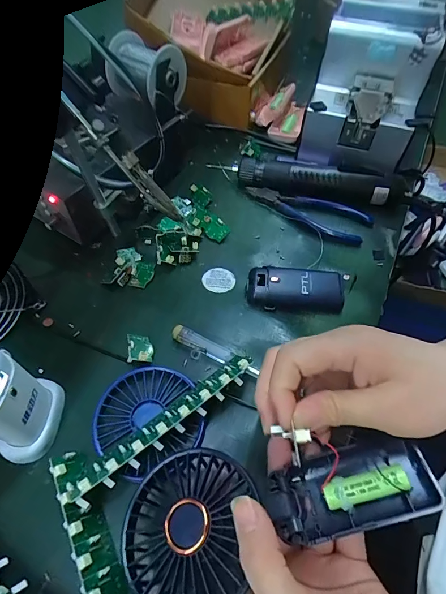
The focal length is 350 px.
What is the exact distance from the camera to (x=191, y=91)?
48.2 centimetres

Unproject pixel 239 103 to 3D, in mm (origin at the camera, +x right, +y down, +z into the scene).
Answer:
(22, -260, 476)

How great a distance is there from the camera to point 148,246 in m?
0.390

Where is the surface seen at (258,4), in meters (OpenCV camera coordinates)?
(0.049, -0.407, 0.492)

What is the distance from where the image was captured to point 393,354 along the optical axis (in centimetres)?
20.4

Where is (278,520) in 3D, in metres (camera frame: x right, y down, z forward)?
(0.034, 0.135, 0.213)

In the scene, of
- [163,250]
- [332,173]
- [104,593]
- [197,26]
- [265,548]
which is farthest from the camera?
[197,26]

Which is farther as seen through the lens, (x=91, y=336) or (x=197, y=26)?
(x=197, y=26)

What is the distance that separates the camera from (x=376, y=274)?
0.382 metres

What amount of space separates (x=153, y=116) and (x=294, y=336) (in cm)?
27.6

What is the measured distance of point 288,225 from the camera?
41.6 centimetres

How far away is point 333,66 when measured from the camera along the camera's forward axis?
42.2cm

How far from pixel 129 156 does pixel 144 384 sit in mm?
183

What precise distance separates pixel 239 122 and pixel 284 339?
0.340 meters

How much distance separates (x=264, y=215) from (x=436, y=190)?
0.664 m

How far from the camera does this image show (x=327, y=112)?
406 millimetres

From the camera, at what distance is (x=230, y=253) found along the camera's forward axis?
39.2 centimetres

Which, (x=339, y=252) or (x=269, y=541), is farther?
(x=339, y=252)

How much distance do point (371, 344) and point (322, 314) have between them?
14.1 cm

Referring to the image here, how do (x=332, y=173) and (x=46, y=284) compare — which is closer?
(x=46, y=284)

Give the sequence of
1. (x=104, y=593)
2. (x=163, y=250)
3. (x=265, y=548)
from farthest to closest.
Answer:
(x=163, y=250) → (x=104, y=593) → (x=265, y=548)

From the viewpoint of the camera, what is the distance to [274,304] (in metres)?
0.347

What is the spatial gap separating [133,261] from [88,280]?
0.051 metres
